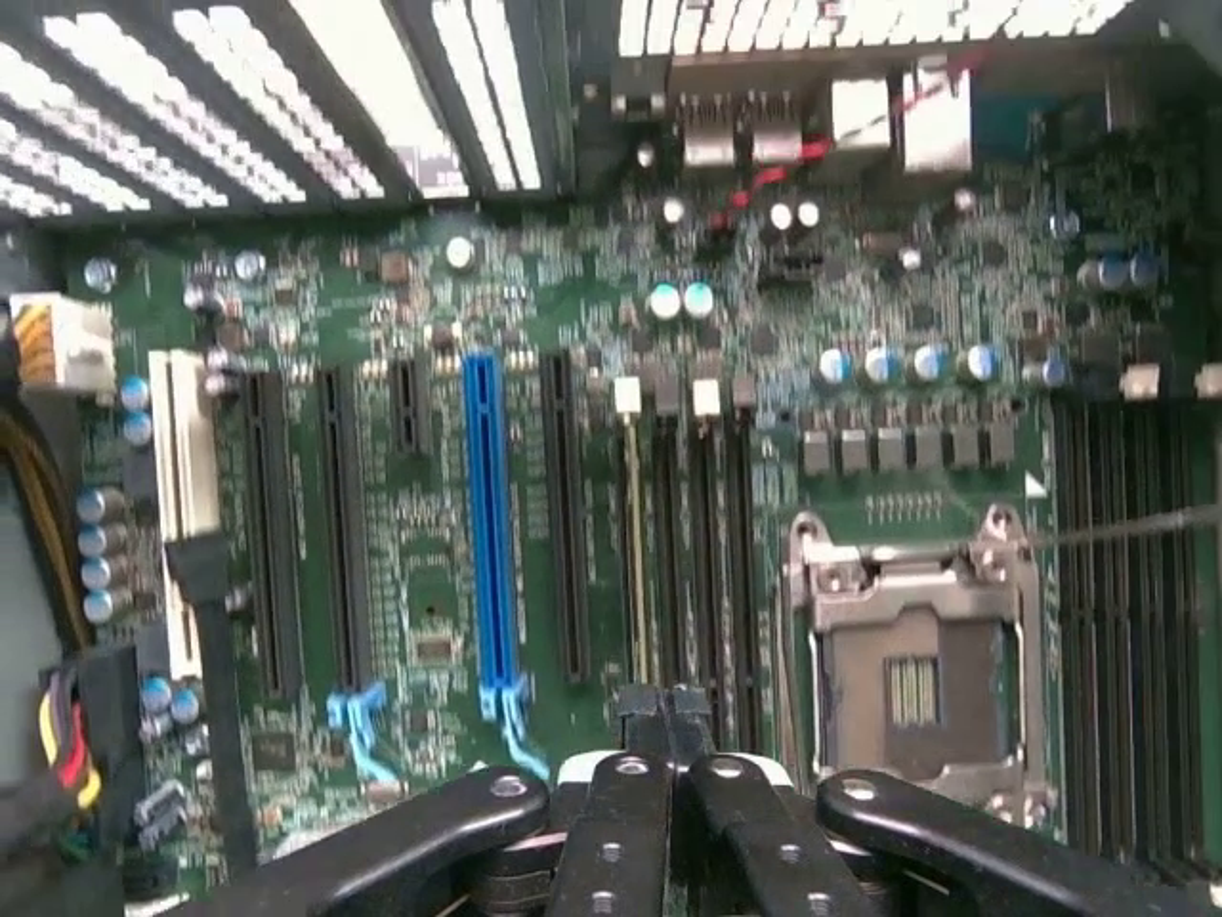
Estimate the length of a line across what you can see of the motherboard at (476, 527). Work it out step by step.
Actual size ≈ 27.3 cm
Opposite edges: (85, 554), (1057, 489)
Size in pixels = √((1057 − 85)² + (554 − 489)²) = 974 px
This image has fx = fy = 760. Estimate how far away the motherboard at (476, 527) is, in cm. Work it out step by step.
Depth = focal length × actual size / size in pixels = 760 × 27.3 / 974 = 21.3 cm
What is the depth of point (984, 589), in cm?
21.0
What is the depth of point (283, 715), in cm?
21.4
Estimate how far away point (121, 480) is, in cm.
21.1
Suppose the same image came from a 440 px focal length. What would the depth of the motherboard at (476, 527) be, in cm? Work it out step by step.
Depth = focal length × actual size / size in pixels = 440 × 27.3 / 974 = 12.3 cm
